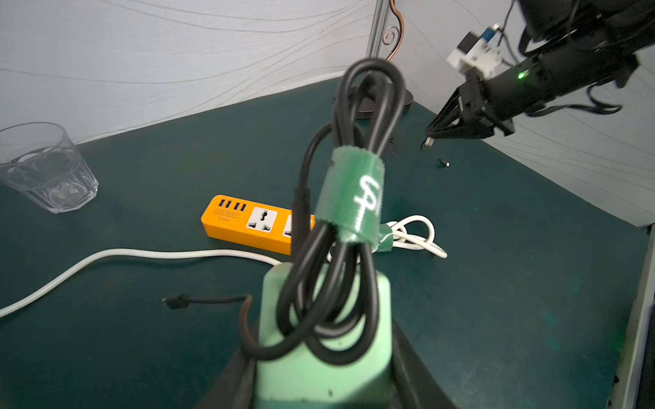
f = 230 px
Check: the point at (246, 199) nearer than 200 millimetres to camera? nope
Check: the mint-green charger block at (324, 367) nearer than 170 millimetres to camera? yep
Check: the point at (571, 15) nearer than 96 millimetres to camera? nope
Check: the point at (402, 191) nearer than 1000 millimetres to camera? yep
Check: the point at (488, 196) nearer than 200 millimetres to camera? nope
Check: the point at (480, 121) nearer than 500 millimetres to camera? yep
